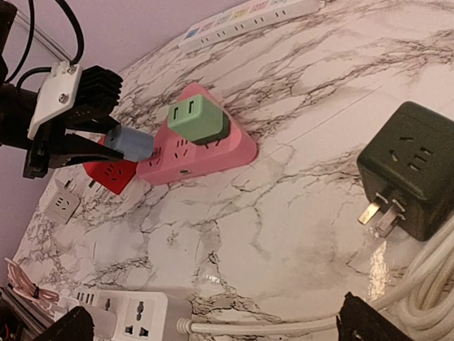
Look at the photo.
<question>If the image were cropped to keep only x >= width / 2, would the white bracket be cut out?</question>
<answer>Yes.</answer>
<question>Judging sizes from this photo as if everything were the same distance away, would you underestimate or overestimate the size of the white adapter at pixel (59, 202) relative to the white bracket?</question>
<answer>Underestimate.</answer>
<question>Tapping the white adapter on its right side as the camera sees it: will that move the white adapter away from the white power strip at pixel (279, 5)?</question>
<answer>Yes.</answer>
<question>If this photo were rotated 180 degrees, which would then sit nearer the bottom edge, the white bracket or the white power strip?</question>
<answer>The white power strip.</answer>
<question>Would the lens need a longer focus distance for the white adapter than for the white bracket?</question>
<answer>Yes.</answer>
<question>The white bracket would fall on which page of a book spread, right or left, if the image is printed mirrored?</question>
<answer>Right.</answer>
